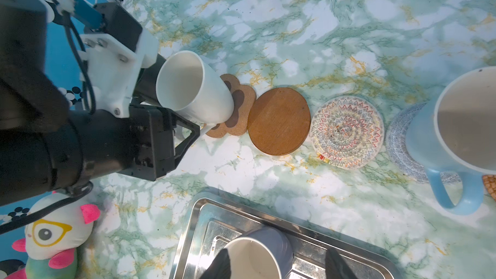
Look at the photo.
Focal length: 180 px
> Between the brown disc at pixel [279, 118] and the white mug at pixel [195, 101], which would min() with key set to pixel x return, the brown disc at pixel [279, 118] or the white mug at pixel [195, 101]?
the white mug
> Making a two-panel strip of the brown disc at pixel [279, 118] and the white mug at pixel [195, 101] arranged as they are in the photo, which panel goes on the left, the brown disc at pixel [279, 118] or the white mug at pixel [195, 101]?
the white mug
